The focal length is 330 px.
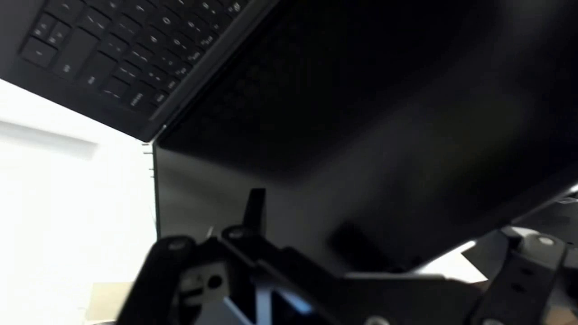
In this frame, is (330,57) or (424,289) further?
(330,57)

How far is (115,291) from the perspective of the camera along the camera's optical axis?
21.79 inches

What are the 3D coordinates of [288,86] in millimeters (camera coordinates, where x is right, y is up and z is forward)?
(-2, 54, 231)

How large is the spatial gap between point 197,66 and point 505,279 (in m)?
0.264

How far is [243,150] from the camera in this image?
240mm

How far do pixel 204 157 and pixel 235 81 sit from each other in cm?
6.9

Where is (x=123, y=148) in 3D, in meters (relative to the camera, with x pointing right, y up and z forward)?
(-0.177, 0.017, 0.347)

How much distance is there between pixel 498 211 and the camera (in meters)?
0.127

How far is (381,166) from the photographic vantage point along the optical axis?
16.4 centimetres

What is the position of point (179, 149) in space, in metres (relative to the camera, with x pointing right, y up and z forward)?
(-0.102, 0.013, 0.302)

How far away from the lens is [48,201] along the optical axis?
0.379m

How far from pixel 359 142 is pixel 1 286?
1.937ft

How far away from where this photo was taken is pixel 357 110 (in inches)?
7.28

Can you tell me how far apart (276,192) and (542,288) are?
0.469 feet

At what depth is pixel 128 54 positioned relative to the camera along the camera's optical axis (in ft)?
0.860

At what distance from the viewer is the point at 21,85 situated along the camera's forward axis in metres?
0.264

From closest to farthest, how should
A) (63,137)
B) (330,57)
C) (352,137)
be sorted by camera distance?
1. (352,137)
2. (330,57)
3. (63,137)

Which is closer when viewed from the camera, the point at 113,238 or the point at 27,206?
the point at 27,206

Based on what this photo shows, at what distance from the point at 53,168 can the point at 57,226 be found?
0.112m

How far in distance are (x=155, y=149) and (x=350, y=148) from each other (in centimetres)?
22.7

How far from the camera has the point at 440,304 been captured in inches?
3.37

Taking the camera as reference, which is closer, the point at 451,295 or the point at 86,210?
the point at 451,295

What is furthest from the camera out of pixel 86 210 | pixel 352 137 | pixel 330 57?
pixel 86 210
